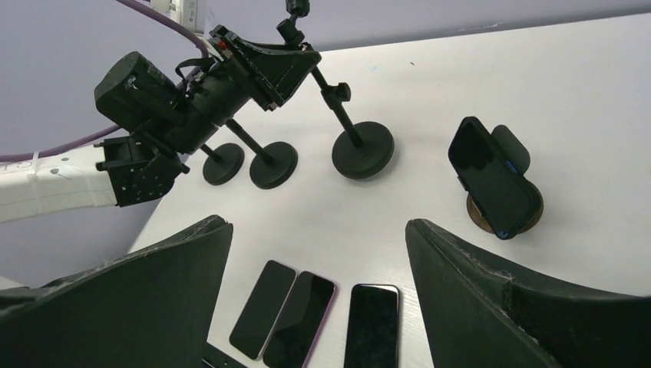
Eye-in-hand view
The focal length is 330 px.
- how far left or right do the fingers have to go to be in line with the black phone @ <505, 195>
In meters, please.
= right 0.20
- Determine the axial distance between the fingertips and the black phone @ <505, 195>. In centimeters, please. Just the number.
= 14
